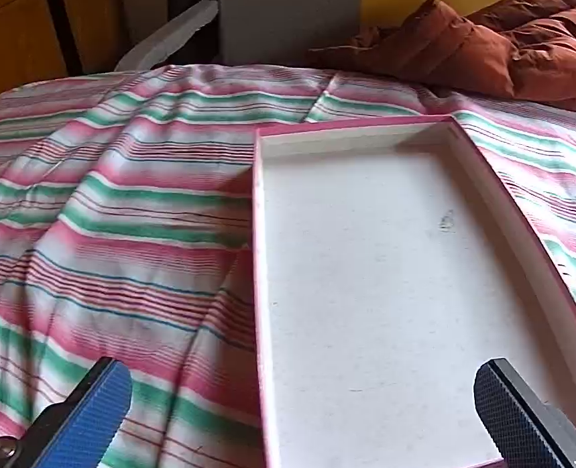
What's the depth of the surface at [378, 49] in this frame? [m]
~0.462 m
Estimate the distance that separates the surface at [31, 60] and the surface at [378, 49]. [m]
~0.990 m
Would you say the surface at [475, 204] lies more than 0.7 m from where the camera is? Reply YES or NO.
NO
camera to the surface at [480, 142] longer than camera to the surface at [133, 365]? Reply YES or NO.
YES
